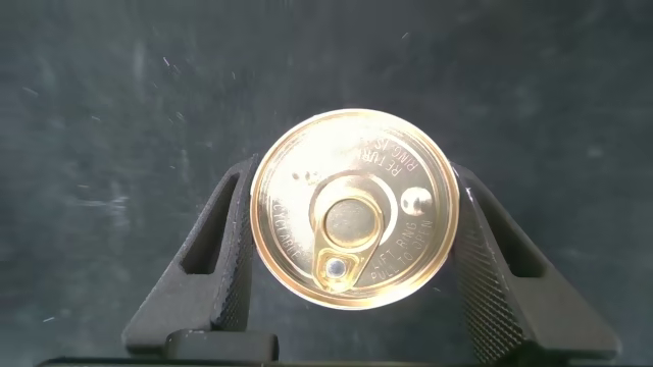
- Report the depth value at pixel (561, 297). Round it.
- 3 inches.
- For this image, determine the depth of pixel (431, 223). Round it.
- 4 inches.
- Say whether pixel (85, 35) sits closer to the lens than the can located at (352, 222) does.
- No.
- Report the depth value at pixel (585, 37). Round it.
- 6 inches.
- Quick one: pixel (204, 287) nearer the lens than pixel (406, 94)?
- Yes.
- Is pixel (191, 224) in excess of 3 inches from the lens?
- Yes.
